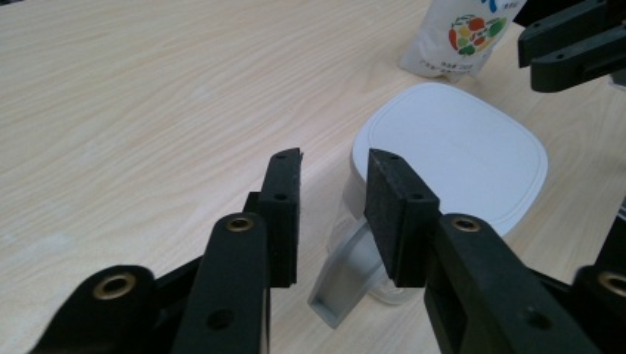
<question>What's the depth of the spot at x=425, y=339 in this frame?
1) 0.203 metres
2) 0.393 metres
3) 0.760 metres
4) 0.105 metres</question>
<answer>1</answer>
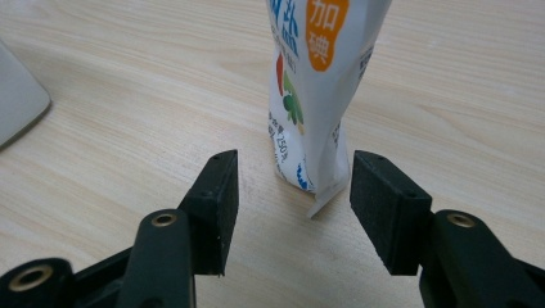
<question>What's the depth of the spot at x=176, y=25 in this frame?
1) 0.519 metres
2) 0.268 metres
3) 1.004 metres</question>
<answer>2</answer>
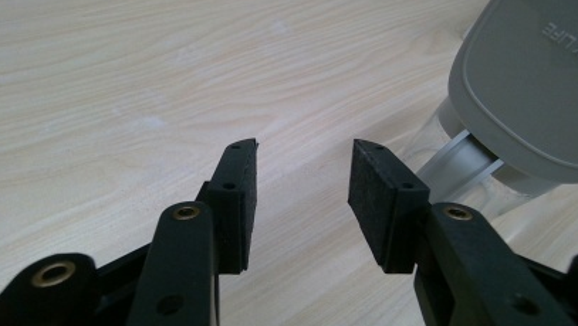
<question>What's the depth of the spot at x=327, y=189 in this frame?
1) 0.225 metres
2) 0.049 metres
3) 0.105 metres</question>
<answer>1</answer>
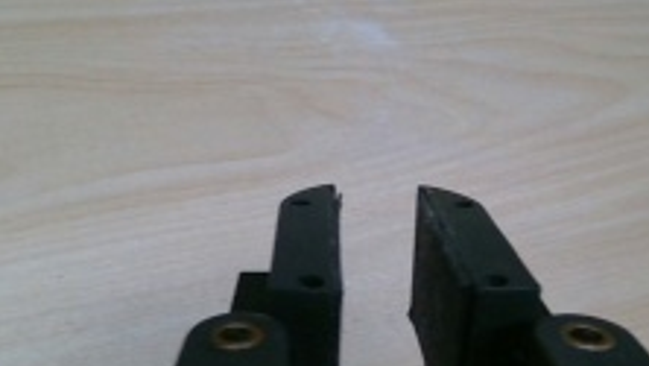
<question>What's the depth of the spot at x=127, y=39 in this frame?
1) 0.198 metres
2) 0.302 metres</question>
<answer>1</answer>
